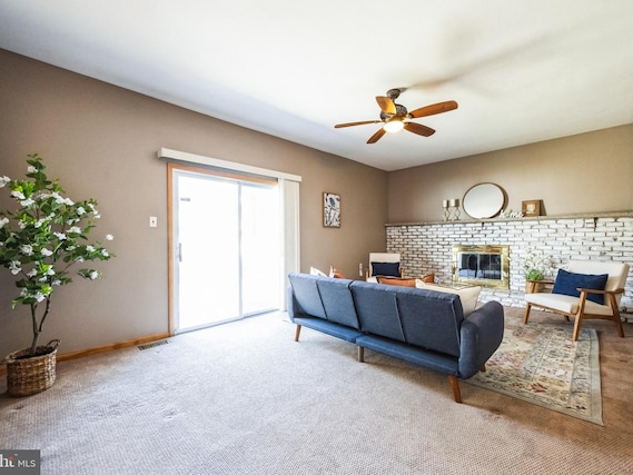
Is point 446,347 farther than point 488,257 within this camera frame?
No

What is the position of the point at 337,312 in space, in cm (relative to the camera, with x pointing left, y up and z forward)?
(-20, -72, 281)

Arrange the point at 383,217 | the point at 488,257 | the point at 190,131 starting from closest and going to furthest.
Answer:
the point at 190,131
the point at 488,257
the point at 383,217

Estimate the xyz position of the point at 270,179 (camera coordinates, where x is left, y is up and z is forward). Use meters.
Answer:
(0.69, 0.87, 4.41)

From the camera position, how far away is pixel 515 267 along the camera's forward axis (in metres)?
4.92

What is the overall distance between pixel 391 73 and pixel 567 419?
9.79 ft

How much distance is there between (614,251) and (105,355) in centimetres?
647

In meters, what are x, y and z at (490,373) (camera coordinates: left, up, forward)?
(-1.46, -1.14, 2.44)

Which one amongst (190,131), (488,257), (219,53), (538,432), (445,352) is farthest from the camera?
(488,257)

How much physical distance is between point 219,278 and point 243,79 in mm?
2478

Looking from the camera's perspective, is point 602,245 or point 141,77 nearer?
point 141,77

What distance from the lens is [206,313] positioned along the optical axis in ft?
12.7

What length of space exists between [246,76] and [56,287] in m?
2.65

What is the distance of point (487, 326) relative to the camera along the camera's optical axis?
209 cm

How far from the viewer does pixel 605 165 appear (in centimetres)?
421

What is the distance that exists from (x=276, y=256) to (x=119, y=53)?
3.01 metres

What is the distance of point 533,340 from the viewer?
3.15m

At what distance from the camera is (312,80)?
292 cm

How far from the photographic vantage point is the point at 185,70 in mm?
2758

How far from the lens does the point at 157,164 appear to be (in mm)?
3315

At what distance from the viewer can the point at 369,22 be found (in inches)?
83.9

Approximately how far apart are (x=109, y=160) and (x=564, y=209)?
6205mm

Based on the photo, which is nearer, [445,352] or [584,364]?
[445,352]
